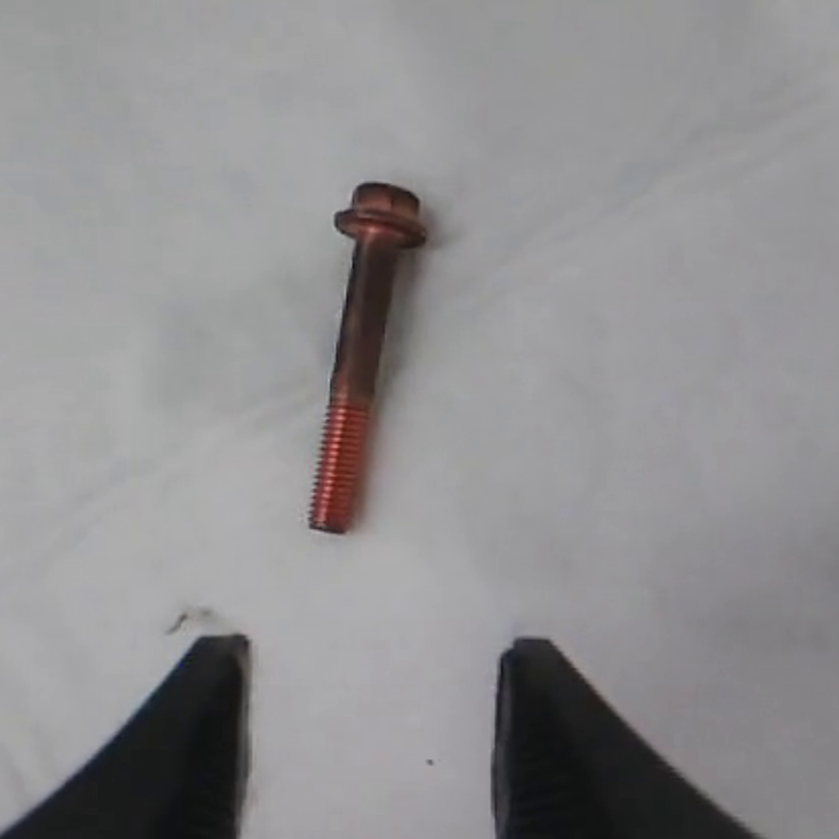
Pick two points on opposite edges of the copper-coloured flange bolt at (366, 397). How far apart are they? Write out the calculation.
True size ≈ 7.6 cm
Opposite edges: (356, 518), (384, 184)
Size in the image = sqrt((384 - 356)^2 + (518 - 184)^2) = 335 px
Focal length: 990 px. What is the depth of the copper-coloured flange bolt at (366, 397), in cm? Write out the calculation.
Depth = focal length * true size / size in the image = 990 * 7.6 / 335 = 22.5 cm
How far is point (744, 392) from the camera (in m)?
0.22
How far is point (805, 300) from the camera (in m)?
0.22
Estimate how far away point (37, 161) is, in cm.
24.6
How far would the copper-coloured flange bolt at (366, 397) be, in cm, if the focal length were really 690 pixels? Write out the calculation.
Depth = focal length * true size / size in the image = 690 * 7.6 / 335 = 15.7 cm
